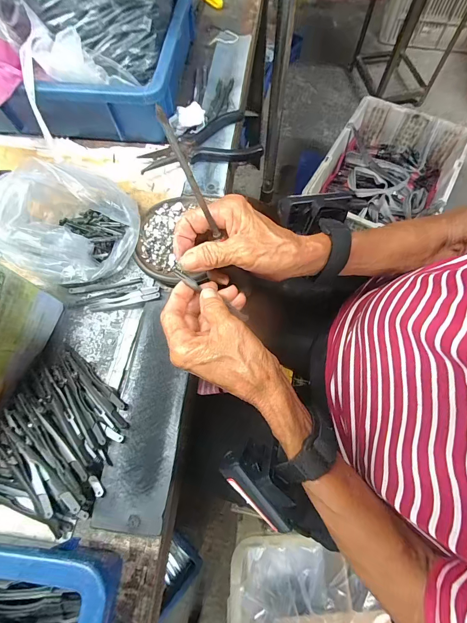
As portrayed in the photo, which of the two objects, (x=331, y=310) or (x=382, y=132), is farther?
(x=382, y=132)

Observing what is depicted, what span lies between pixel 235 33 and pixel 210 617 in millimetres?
1208

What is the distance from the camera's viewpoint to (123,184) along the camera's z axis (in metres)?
0.39

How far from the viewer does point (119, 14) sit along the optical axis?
36.8 centimetres

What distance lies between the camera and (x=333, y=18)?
1705 millimetres

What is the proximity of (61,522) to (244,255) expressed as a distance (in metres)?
0.27

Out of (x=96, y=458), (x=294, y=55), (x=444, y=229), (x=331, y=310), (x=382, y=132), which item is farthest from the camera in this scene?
(x=294, y=55)

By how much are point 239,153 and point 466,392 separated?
1.129ft

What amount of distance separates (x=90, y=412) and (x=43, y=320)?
4.15 inches

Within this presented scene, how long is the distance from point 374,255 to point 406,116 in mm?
956

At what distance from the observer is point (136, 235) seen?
33.9cm

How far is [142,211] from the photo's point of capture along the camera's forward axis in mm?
374

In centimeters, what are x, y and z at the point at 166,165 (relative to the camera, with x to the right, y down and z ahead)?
(-8.7, -18.6, 39.3)

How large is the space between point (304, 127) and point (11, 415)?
1486 millimetres

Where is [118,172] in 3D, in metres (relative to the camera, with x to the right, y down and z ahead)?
(-0.151, -0.181, 0.401)

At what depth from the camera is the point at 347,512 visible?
212mm

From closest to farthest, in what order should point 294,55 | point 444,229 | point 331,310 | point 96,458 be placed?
point 96,458 < point 444,229 < point 331,310 < point 294,55

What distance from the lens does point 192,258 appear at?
0.822 ft

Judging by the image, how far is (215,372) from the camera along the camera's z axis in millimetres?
218

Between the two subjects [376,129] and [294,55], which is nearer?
[376,129]

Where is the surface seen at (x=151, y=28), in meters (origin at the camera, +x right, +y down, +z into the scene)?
(-0.102, -0.348, 0.384)

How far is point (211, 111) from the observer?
42.5cm

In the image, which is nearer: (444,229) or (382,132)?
(444,229)
